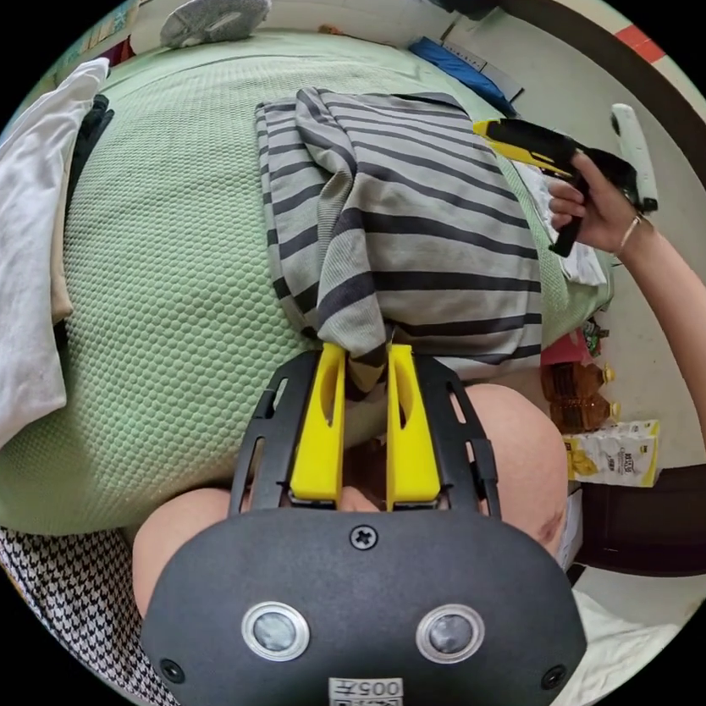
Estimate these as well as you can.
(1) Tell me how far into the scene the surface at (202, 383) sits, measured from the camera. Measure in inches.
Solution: 5.4 inches
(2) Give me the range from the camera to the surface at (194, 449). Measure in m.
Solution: 0.132 meters
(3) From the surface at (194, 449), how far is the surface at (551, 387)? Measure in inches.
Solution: 50.2 inches
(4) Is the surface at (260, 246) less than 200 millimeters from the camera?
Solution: yes
